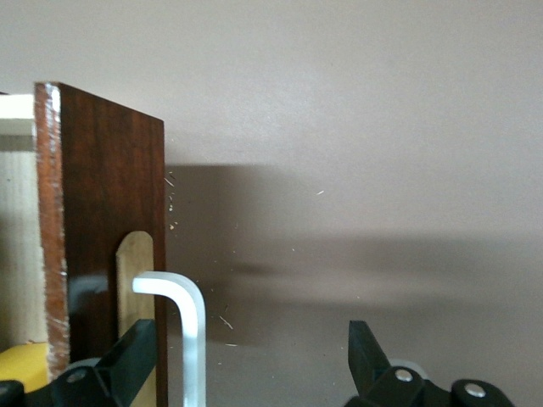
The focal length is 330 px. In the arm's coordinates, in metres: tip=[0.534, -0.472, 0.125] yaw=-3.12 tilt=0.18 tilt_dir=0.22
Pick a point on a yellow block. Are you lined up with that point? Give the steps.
Yellow block: at (23, 364)
Spot straight below the gripper: (289, 257)
Offset right in the image ≈ -0.152 m
Offset up in the image ≈ -0.038 m
Image right, in the arm's axes = (cos(yaw), sin(yaw)) = (cos(-3.12), sin(-3.12)) = (-1.000, -0.022)
Image up, in the arm's axes = (-sin(yaw), cos(yaw)) = (0.022, -1.000)
Move = offset right × image right + offset up × image up = -0.152 × (-1.000, -0.022) + (-0.038) × (0.022, -1.000) = (0.151, 0.041) m
Goal = tip + move = (0.534, -0.472) + (0.151, 0.041) = (0.685, -0.431) m
Distance to move = √(0.151² + 0.041²) = 0.156 m
Lined up (within 0.02 m)? 0.156 ≥ 0.02, so no
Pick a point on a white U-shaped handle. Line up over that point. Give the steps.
White U-shaped handle: at (172, 286)
Spot straight below the gripper: (289, 257)
Offset right in the image ≈ -0.034 m
Offset up in the image ≈ 0.028 m (measured in the arm's xy plane; from this camera angle, the point appears below the landing spot)
Image right, in the arm's axes = (cos(yaw), sin(yaw)) = (cos(-3.12), sin(-3.12)) = (-1.000, -0.022)
Image up, in the arm's axes = (-sin(yaw), cos(yaw)) = (0.022, -1.000)
Move = offset right × image right + offset up × image up = -0.034 × (-1.000, -0.022) + 0.028 × (0.022, -1.000) = (0.035, -0.027) m
Goal = tip + move = (0.534, -0.472) + (0.035, -0.027) = (0.569, -0.499) m
Distance to move = √(0.035² + (-0.027)²) = 0.044 m
Lined up before moving (within 0.02 m)? 0.044 ≥ 0.02, so no
